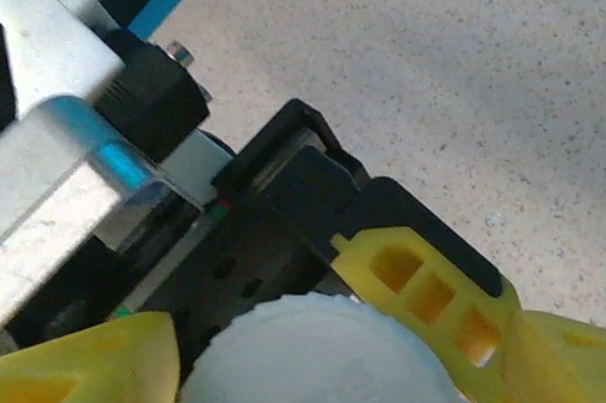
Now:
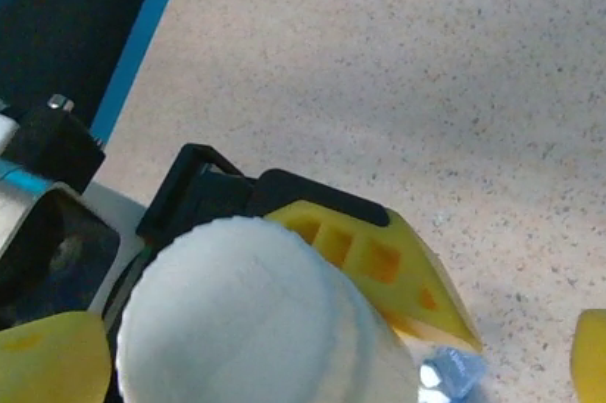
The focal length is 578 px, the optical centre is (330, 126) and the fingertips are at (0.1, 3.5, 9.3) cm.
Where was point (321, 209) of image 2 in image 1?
[427, 247]
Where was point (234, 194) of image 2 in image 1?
[334, 189]
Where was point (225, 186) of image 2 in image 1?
[327, 175]
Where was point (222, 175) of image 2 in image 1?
[326, 158]
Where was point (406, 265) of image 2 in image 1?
[501, 351]
